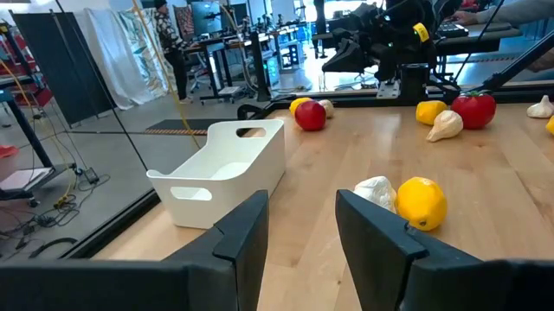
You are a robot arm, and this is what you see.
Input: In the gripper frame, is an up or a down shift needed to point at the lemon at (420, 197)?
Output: Move down.
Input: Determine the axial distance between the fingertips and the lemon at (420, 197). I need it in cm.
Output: That'd be 16.7 centimetres.
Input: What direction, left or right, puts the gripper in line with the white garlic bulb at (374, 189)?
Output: Looks like right.
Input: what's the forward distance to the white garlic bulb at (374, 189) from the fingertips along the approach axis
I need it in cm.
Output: I'd say 17.7 centimetres.
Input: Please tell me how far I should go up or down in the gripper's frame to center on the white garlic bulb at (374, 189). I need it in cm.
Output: It's 8.0 centimetres down in the gripper's frame.
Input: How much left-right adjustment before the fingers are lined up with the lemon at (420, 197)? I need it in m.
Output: Around 0.138 metres right.
